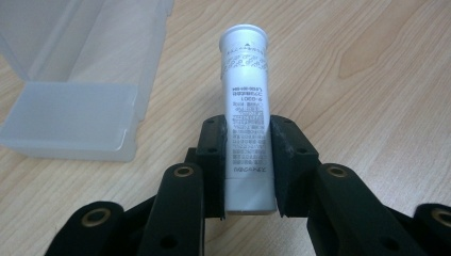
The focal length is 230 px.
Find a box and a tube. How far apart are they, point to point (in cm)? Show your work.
Box: at (74, 84), depth ≈ 14.1 cm
Tube: at (246, 114), depth ≈ 9.8 cm
Difference in the image plane ≈ 10.3 cm
Depth difference = 14.1 − 9.8 = 4.3 cm
Total distance = √(difference in the image plane² + depth difference²) = √(10.3² + 4.3²) = 11.2 cm
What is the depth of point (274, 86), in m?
0.165
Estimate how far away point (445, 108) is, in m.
0.152
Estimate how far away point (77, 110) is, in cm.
13.3
